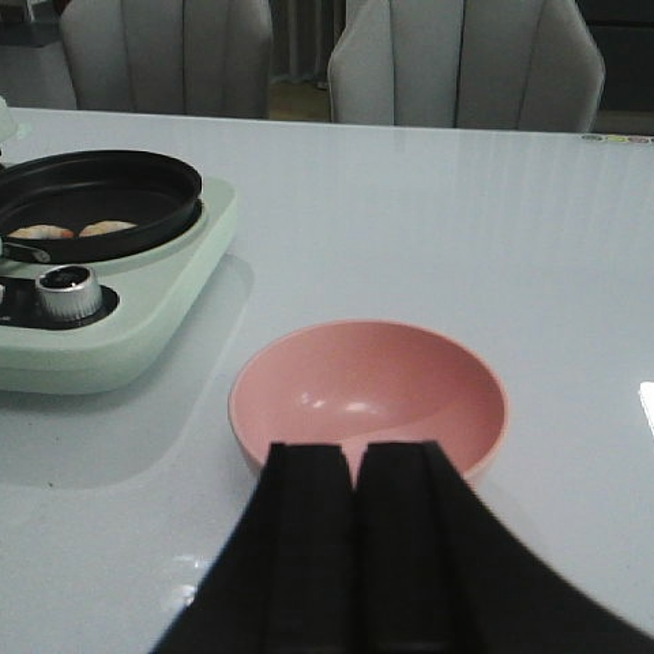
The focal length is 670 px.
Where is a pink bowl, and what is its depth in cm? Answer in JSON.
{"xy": [353, 384], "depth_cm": 38.3}
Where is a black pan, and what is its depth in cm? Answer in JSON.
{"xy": [71, 191], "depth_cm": 54.5}
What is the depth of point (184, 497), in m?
0.35
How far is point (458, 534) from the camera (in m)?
0.08
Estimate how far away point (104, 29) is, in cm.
152.0
